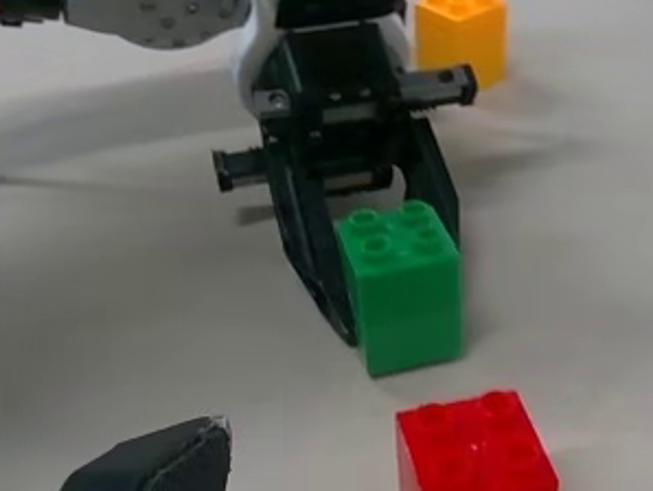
which is deeper the surface at (511, 187) or the surface at (421, 417)

surface at (511, 187)

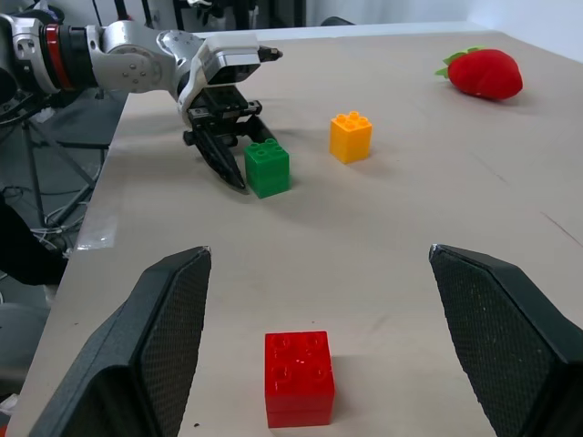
which is deeper the surface at (223, 214) or the surface at (264, 277)

surface at (223, 214)

